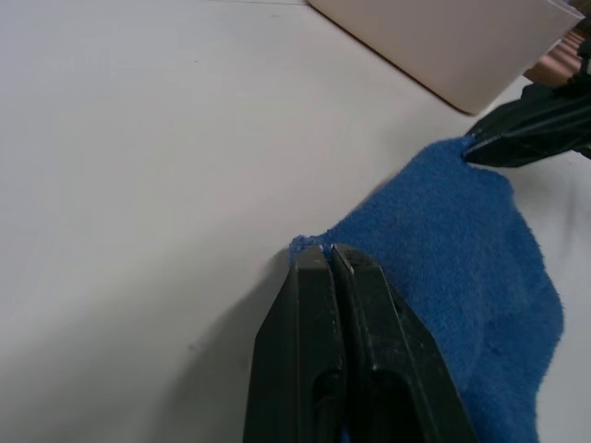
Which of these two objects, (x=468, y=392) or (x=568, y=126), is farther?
(x=568, y=126)

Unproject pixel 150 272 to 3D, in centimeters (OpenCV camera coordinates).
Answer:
(-4.6, 1.8, 11.5)

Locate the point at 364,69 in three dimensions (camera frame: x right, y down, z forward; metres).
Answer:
(0.060, -0.126, 0.315)

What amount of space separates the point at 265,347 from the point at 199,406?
0.05 meters

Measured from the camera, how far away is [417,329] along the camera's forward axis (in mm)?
65

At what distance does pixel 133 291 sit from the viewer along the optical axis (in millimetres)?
110

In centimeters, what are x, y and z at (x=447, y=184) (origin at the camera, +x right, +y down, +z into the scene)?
(6.4, -1.4, 15.3)

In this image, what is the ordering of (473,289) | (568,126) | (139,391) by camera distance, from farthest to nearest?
(568,126)
(473,289)
(139,391)

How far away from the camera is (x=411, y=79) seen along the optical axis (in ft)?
1.12

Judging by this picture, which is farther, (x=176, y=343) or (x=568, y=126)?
(x=568, y=126)

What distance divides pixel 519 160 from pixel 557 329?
86 millimetres

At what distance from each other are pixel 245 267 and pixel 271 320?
6.1 centimetres

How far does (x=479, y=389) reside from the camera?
0.10m

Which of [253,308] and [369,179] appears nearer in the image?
[253,308]

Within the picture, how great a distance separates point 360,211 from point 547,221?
0.19 m

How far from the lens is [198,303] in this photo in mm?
114

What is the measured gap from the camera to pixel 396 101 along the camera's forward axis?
0.967 ft

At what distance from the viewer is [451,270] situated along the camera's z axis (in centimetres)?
11.4

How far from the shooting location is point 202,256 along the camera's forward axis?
0.411 ft

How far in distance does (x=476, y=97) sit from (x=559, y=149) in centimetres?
16.7

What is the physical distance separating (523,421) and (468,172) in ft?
0.35

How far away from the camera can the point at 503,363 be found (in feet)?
0.37

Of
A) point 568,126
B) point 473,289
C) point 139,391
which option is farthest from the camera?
point 568,126
